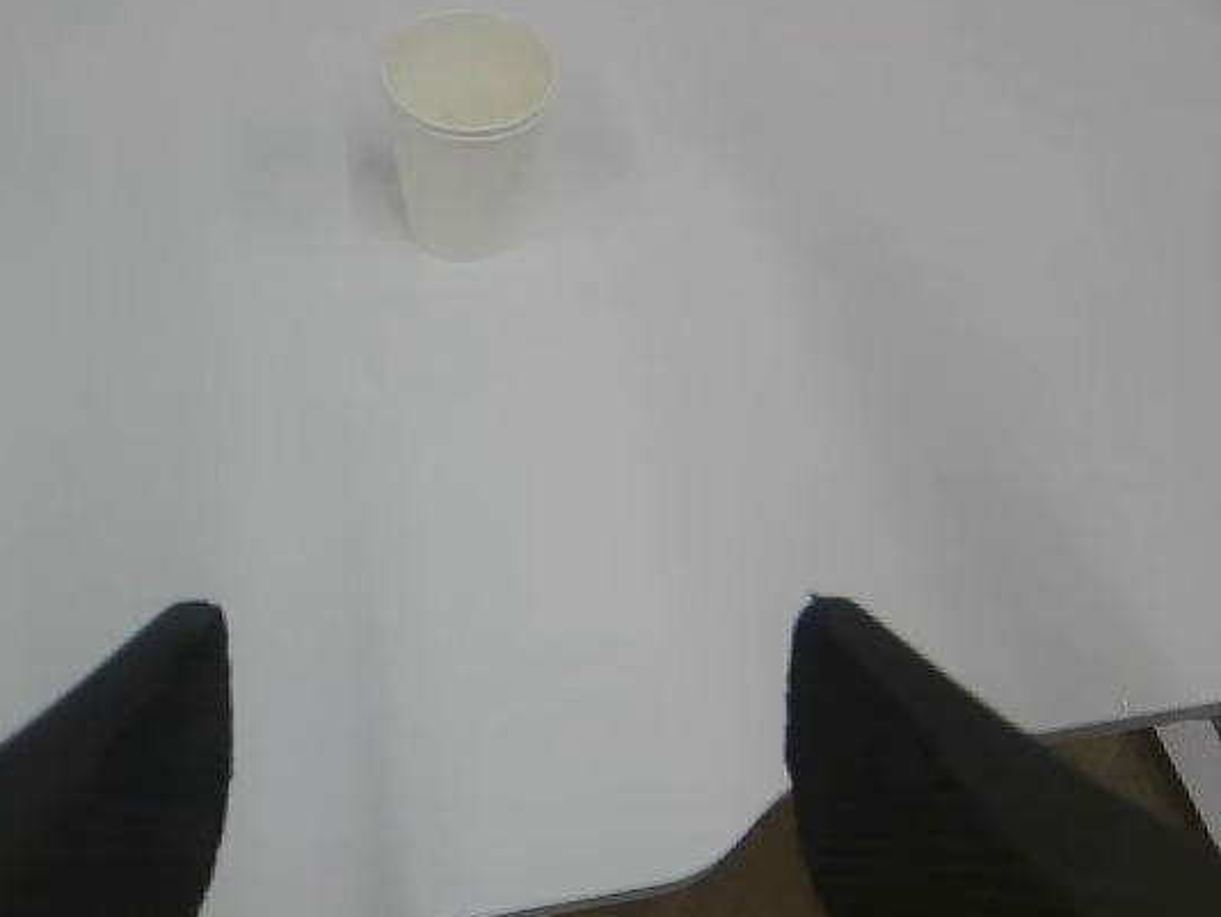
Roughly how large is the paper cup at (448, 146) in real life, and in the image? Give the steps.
True span ~ 10.1 cm
Edge pixels: (422, 245), (483, 15)
Span in pixels = sqrt((483 - 422)**2 + (245 - 15)**2) = 238 px
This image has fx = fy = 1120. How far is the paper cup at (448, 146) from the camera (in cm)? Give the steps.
Depth = focal length * true span / span in pixels = 1120 * 10.1 / 238 = 47.5 cm
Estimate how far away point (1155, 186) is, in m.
0.56
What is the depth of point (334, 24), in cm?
60.1
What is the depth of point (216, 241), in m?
0.51
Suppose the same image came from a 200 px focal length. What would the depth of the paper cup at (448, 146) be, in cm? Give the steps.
Depth = focal length * true span / span in pixels = 200 * 10.1 / 238 = 8.5 cm
